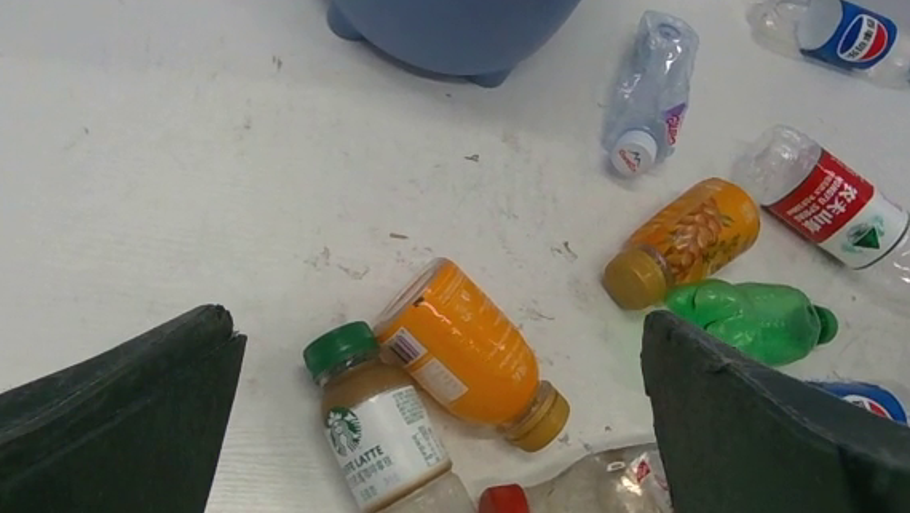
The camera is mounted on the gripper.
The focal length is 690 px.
Cropping away the upper part of the picture bit by bit, which of the red cap at (503, 505) or the orange bottle at (441, 330) is the last to remain?
the red cap
To widen the gap between the orange bottle at (441, 330) and the green bottle at (760, 315), which way in the picture should the orange bottle at (441, 330) be slid, right or left?
left
From the camera's view, does putting your hand on the right side of the green bottle at (760, 315) and pushing move the green bottle at (760, 315) toward the orange bottle at (441, 330)?
yes
